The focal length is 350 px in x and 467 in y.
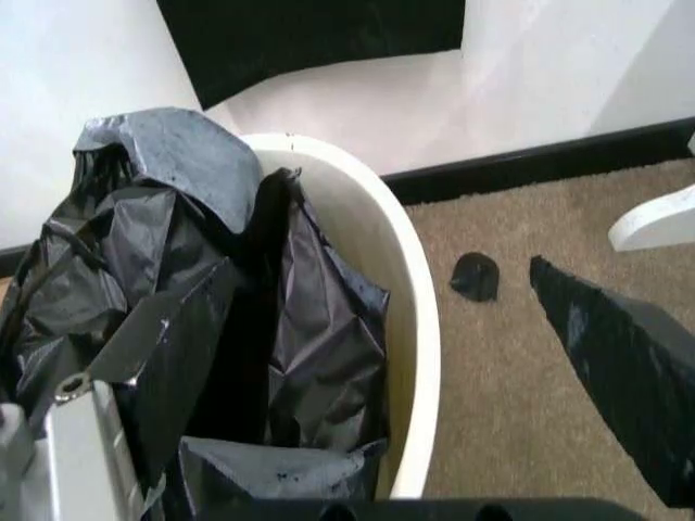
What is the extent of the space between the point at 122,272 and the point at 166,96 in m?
0.294

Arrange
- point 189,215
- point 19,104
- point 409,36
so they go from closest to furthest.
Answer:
point 189,215
point 409,36
point 19,104

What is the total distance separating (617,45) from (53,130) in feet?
2.421

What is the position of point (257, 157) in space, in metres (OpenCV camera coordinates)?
(-0.063, -0.058, 0.262)

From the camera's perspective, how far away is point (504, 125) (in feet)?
1.606

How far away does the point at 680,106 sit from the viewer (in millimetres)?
476

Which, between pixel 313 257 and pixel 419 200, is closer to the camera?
pixel 313 257

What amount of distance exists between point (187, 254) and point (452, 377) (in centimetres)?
32.9

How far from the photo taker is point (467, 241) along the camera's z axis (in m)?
0.520

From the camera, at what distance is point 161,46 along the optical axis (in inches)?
16.47

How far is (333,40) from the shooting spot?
1.264ft

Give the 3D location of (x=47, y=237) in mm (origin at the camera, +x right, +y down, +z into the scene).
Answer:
(-194, -12, 230)

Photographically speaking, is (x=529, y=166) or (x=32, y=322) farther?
(x=529, y=166)

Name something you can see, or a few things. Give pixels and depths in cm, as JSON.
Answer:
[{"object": "bag", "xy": [315, 338], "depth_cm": 17.3}]

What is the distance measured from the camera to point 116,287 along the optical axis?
0.230 metres

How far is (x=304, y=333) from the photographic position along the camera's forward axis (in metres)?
0.176

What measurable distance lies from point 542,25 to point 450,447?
15.03 inches

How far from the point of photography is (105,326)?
22.5 centimetres
